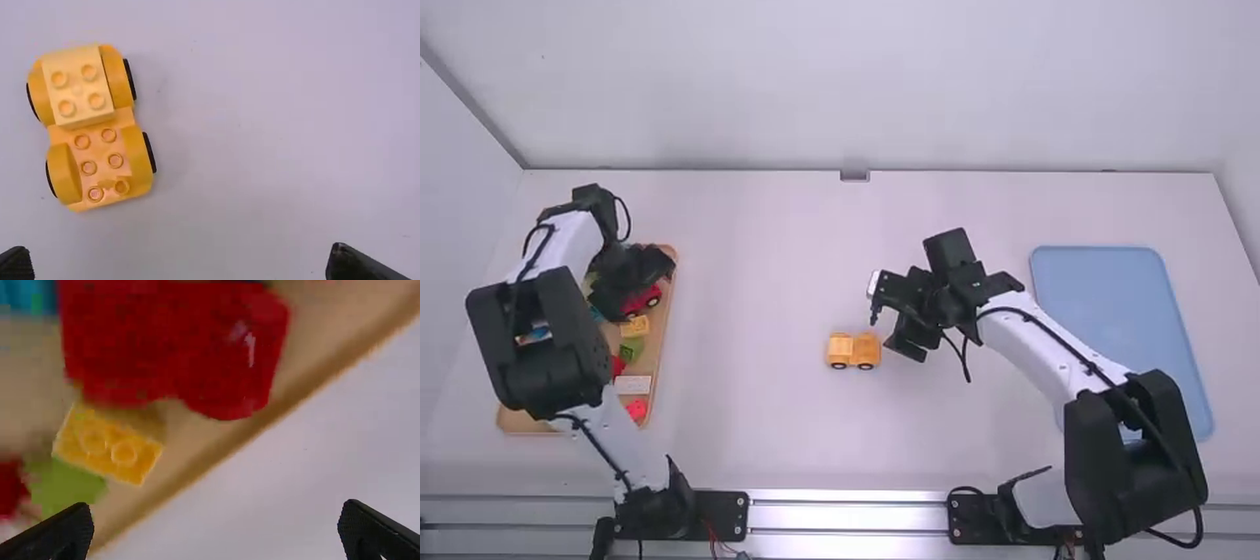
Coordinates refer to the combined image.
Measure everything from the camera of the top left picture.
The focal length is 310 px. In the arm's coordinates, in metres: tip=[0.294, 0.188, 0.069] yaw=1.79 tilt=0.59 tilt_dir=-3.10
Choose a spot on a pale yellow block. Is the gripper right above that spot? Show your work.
Pale yellow block: at (79, 87)
Where the gripper would land: (160, 223)
Gap right in the image: about -0.045 m
Gap up in the image: about 0.078 m
Image right, in the arm's axes = (cos(yaw), sin(yaw)) = (cos(1.79), sin(1.79)) = (-0.217, 0.976)
Image up, in the arm's axes = (-sin(yaw), cos(yaw)) = (-0.976, -0.217)
Move = gap right * image right + gap up * image up = -0.045 * (-0.217, 0.976) + 0.078 * (-0.976, -0.217) = (-0.066, -0.061) m
New position = tip + move = (0.294, 0.188) + (-0.066, -0.061) = (0.228, 0.127) m
Distance to move = sqrt((-0.066)^2 + (-0.061)^2) = 0.090 m
Lined up (within 0.02 m)? 0.090 >= 0.02, so no
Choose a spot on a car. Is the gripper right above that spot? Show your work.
Car: at (91, 125)
Where the gripper would land: (160, 223)
Gap right in the image: about -0.042 m
Gap up in the image: about 0.061 m
Image right, in the arm's axes = (cos(yaw), sin(yaw)) = (cos(1.79), sin(1.79)) = (-0.217, 0.976)
Image up, in the arm's axes = (-sin(yaw), cos(yaw)) = (-0.976, -0.217)
Move = gap right * image right + gap up * image up = -0.042 * (-0.217, 0.976) + 0.061 * (-0.976, -0.217) = (-0.050, -0.054) m
New position = tip + move = (0.294, 0.188) + (-0.050, -0.054) = (0.244, 0.134) m
Distance to move = sqrt((-0.050)^2 + (-0.054)^2) = 0.074 m
Lined up (within 0.02 m)? 0.074 >= 0.02, so no
